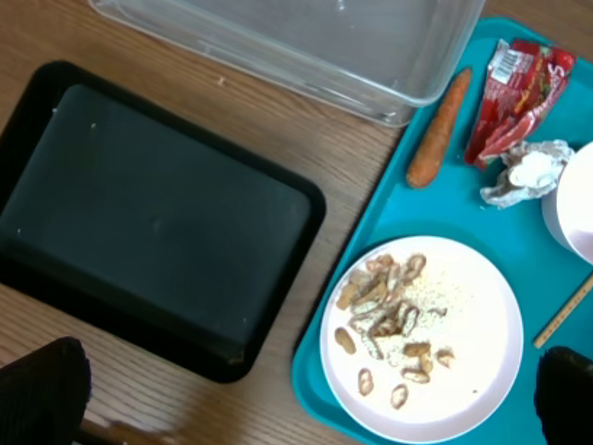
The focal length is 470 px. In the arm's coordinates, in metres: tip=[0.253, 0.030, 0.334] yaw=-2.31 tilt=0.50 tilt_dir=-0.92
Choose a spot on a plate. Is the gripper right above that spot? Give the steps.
Plate: at (453, 402)
Spot straight below the gripper: (275, 249)
Offset right in the image ≈ 0.168 m
Offset up in the image ≈ -0.141 m
Image right, in the arm's axes = (cos(yaw), sin(yaw)) = (cos(-2.31), sin(-2.31)) = (-0.674, -0.739)
Image up, in the arm's axes = (-sin(yaw), cos(yaw)) = (0.739, -0.674)
Move = offset right × image right + offset up × image up = 0.168 × (-0.674, -0.739) + (-0.141) × (0.739, -0.674) = (-0.217, -0.029) m
Goal = tip + move = (0.253, 0.030) + (-0.217, -0.029) = (0.036, 0.001) m
Length of the move = √((-0.217)² + (-0.029)²) = 0.219 m
Lined up (within 0.02 m)? 0.219 ≥ 0.02, so no
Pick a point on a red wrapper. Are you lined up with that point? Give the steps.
Red wrapper: at (531, 67)
Spot straight below the gripper: (275, 249)
Offset right in the image ≈ 0.235 m
Offset up in the image ≈ 0.171 m
Image right, in the arm's axes = (cos(yaw), sin(yaw)) = (cos(-2.31), sin(-2.31)) = (-0.674, -0.739)
Image up, in the arm's axes = (-sin(yaw), cos(yaw)) = (0.739, -0.674)
Move = offset right × image right + offset up × image up = 0.235 × (-0.674, -0.739) + 0.171 × (0.739, -0.674) = (-0.032, -0.289) m
Goal = tip + move = (0.253, 0.030) + (-0.032, -0.289) = (0.221, -0.259) m
Length of the move = √((-0.032)² + (-0.289)²) = 0.291 m
Lined up (within 0.02 m)? 0.291 ≥ 0.02, so no
